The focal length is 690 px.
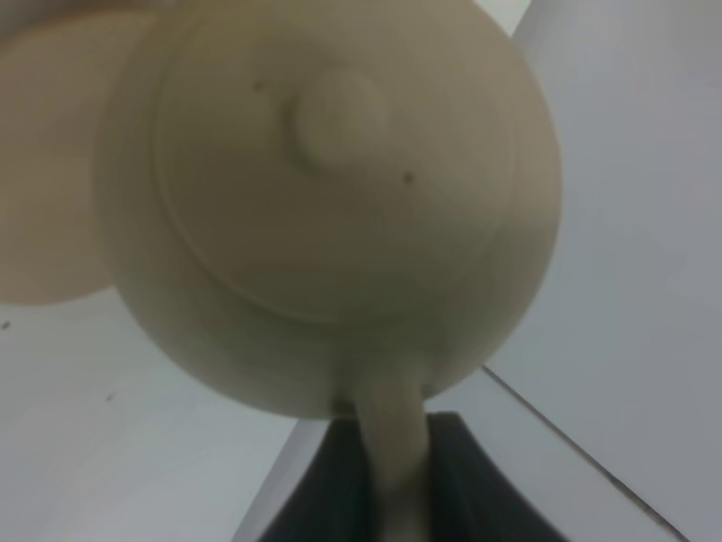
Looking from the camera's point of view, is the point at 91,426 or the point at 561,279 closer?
the point at 91,426

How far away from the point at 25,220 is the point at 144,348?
125 mm

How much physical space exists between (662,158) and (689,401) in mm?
150

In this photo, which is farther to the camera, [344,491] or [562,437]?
[562,437]

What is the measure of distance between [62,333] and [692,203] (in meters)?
0.34

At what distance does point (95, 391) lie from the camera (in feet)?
1.05

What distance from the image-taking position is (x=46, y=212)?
0.725 ft

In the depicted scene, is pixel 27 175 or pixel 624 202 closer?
pixel 27 175

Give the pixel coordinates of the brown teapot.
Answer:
(328, 203)

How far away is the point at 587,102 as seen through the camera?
0.44 meters

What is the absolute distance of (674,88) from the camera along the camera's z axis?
1.325 ft

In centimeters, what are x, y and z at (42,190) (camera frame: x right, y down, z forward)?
(-9.9, -2.5, 21.5)

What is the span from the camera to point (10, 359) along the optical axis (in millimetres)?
265

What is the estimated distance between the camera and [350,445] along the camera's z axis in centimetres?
10.3

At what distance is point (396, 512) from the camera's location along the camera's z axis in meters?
0.10

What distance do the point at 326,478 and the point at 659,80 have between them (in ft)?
1.27

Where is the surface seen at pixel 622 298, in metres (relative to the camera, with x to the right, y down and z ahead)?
(0.163, 0.017, 0.438)

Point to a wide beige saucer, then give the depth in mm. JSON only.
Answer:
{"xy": [45, 169], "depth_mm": 211}

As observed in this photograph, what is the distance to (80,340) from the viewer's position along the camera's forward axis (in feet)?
0.95
